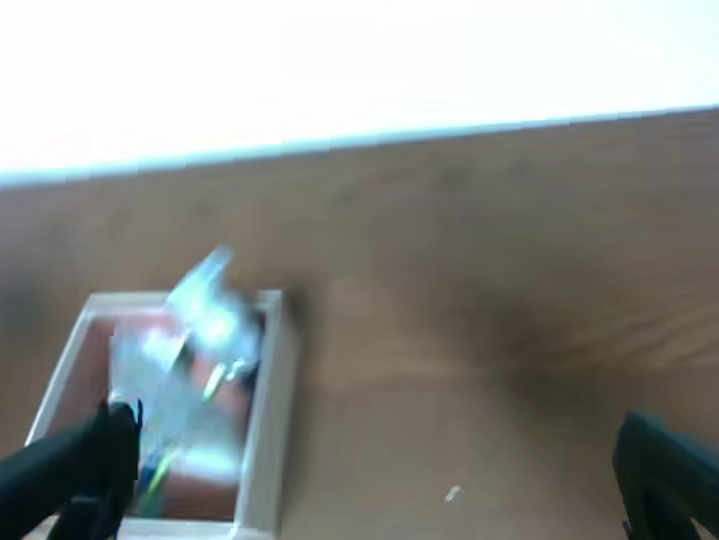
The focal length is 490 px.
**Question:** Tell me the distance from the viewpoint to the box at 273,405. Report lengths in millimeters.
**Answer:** approx. 418 millimeters

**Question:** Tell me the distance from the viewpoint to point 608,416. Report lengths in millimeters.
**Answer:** approx. 427 millimeters

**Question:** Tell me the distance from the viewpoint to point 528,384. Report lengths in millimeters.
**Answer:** approx. 453 millimeters

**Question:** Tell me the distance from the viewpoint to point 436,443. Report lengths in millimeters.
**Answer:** approx. 437 millimeters

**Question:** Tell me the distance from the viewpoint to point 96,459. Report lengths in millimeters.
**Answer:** approx. 83 millimeters

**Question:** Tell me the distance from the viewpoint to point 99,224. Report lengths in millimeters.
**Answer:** approx. 660 millimeters

